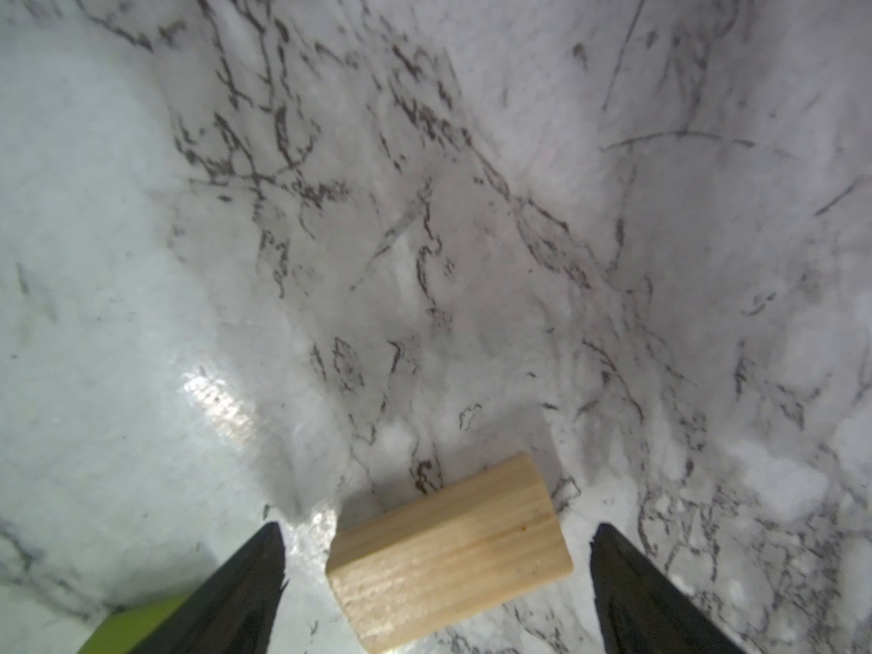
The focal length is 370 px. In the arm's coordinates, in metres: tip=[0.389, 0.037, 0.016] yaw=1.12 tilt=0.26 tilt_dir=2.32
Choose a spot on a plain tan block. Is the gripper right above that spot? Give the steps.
Plain tan block: at (461, 550)
Going straight down, the gripper lands at: (432, 547)
Error right in the image ≈ 0.007 m
Error up in the image ≈ -0.001 m
Image right, in the arm's axes = (cos(yaw), sin(yaw)) = (cos(1.12), sin(1.12)) = (0.436, 0.900)
Image up, in the arm's axes = (-sin(yaw), cos(yaw)) = (-0.900, 0.436)
Move = error right × image right + error up × image up = 0.007 × (0.436, 0.900) + (-0.001) × (-0.900, 0.436) = (0.004, 0.006) m
Target = tip + move = (0.389, 0.037) + (0.004, 0.006) = (0.393, 0.043) m
Distance to move = √(0.004² + 0.006²) = 0.007 m
Lined up (within 0.02 m)? 0.007 < 0.02, so yes
